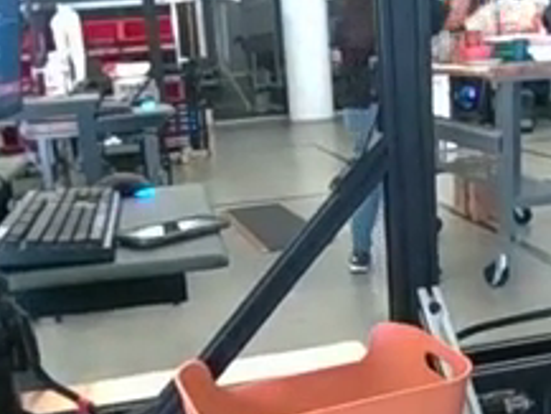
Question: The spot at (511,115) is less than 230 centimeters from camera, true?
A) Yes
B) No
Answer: B

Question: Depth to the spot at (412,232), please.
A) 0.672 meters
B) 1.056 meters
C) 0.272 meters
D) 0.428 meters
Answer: A

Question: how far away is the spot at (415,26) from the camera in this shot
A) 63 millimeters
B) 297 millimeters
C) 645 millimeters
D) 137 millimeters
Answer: C

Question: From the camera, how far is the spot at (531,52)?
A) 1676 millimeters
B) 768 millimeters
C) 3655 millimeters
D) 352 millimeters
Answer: C

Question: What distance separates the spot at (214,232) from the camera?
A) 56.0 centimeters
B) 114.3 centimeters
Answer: B

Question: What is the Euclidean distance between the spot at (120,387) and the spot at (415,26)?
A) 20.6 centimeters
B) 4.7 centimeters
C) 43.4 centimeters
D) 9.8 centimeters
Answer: C

